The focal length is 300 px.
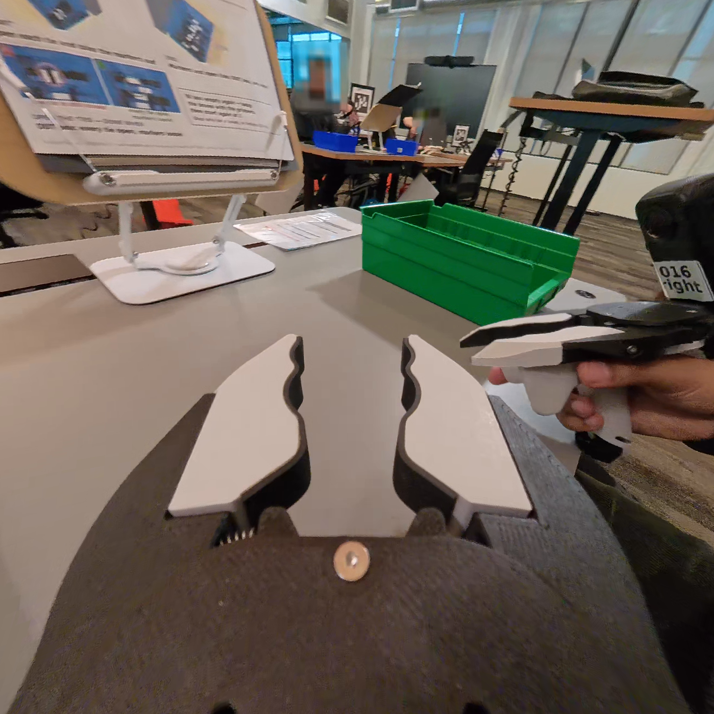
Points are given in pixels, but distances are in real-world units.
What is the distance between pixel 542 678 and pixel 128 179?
414 millimetres

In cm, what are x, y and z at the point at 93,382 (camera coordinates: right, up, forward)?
(-23.5, -2.3, 26.8)

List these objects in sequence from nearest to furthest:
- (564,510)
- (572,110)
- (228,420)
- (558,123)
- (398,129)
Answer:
(564,510) → (228,420) → (572,110) → (558,123) → (398,129)

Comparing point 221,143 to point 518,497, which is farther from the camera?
point 221,143

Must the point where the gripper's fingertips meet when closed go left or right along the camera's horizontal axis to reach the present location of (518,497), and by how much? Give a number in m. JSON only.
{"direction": "right", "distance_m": 0.036}

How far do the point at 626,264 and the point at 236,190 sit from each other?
426.3 cm

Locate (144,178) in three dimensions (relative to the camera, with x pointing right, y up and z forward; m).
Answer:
(-0.214, 0.179, 0.301)

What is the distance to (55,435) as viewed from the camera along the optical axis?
22.4 cm

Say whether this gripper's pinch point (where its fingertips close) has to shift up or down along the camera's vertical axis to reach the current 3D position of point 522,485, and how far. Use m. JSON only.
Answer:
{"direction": "down", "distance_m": 0.037}

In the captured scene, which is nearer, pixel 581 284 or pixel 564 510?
pixel 564 510

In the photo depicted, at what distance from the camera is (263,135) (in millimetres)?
394

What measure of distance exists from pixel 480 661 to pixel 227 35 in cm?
55.5

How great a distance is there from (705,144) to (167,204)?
6.814 metres

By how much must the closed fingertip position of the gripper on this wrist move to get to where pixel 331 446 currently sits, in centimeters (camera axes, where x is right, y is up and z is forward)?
(-1.9, -8.1, 9.9)

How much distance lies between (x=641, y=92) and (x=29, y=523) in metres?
2.019

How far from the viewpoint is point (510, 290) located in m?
0.369

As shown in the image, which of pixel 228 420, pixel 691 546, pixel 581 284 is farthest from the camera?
pixel 581 284

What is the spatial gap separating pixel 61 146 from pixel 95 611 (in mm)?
383

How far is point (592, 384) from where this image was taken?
19.9 cm

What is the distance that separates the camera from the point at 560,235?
476mm

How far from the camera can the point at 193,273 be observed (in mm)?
445

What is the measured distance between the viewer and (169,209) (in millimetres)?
2571

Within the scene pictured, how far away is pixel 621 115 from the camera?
122.3 cm

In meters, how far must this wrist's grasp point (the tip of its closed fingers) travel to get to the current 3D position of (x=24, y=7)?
0.400

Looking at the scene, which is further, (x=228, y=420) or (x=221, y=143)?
(x=221, y=143)

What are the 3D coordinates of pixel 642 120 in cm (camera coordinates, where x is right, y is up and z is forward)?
(115.5, 95.9, 121.4)

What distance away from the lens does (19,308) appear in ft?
1.127
